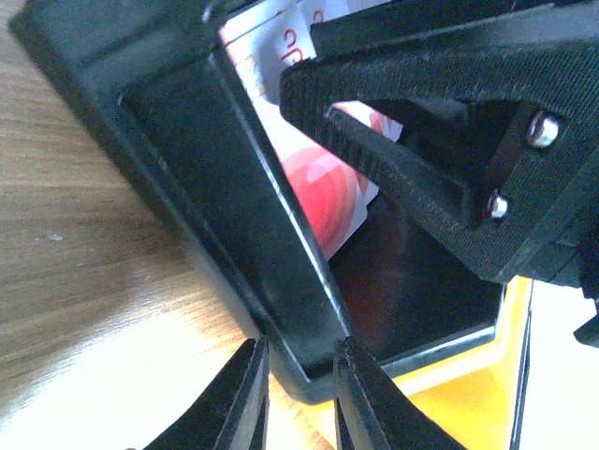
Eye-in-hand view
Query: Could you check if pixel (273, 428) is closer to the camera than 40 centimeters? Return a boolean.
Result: true
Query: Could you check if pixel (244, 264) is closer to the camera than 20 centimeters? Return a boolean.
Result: true
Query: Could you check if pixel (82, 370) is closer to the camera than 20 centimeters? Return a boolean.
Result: true
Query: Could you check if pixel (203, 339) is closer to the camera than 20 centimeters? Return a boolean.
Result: true
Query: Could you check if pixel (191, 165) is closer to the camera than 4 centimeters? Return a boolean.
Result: false
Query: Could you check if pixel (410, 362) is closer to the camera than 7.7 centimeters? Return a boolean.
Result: false
